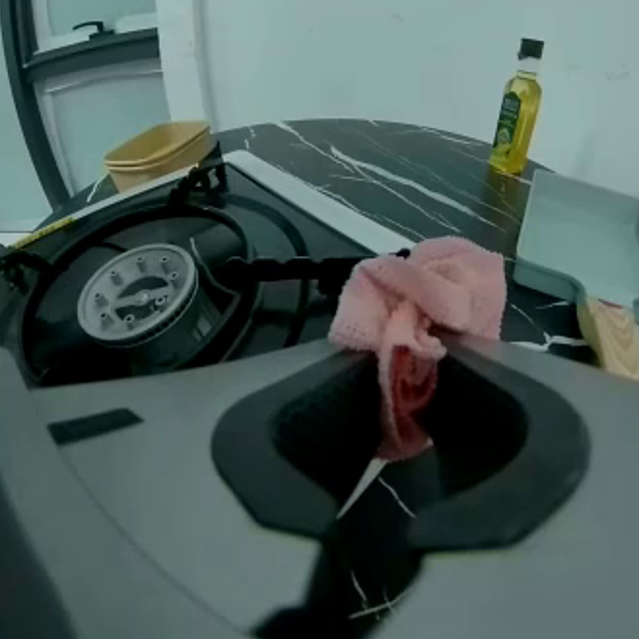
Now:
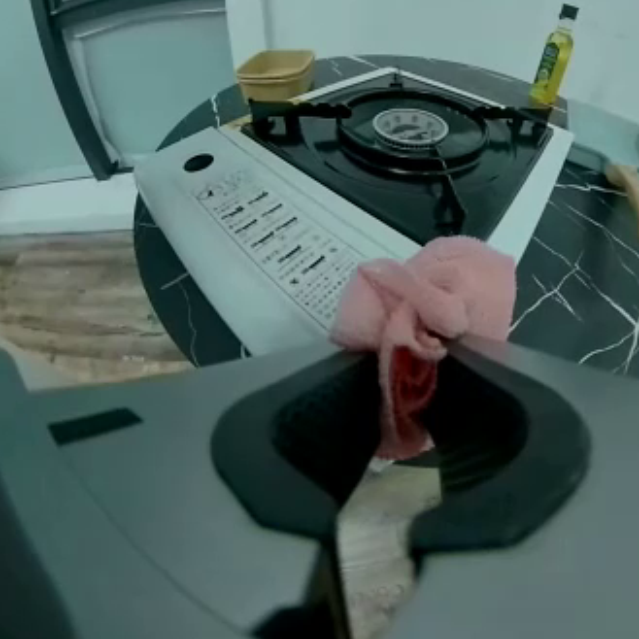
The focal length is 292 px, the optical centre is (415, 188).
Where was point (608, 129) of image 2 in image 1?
[596, 211]
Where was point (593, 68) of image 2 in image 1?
[578, 120]
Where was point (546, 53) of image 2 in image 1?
[505, 107]
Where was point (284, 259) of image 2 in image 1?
out of view
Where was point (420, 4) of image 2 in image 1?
[373, 58]
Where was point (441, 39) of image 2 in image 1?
[401, 96]
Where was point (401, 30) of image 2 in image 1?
[352, 87]
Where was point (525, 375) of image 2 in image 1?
on the gripper
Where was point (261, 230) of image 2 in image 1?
out of view
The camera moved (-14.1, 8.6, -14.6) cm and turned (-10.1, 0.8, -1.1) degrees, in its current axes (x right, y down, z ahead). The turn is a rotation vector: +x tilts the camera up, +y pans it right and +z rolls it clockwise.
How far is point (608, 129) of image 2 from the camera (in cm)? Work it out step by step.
Match in image 1: (596, 211)
Lens distortion: too large to triangulate
Depth by eye ~ 51.3 cm
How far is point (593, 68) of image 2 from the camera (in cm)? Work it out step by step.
Match in image 1: (578, 120)
Lens distortion: too large to triangulate
Depth by eye ~ 78.2 cm
